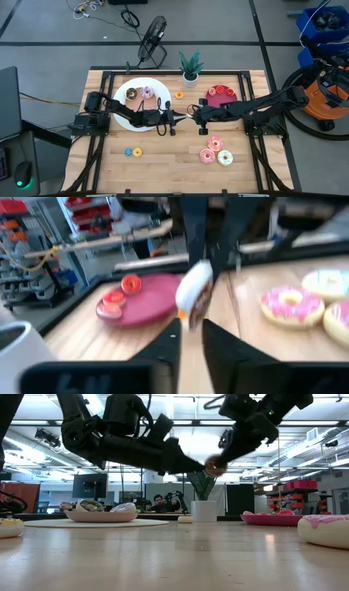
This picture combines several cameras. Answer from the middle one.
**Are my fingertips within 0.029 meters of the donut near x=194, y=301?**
Yep

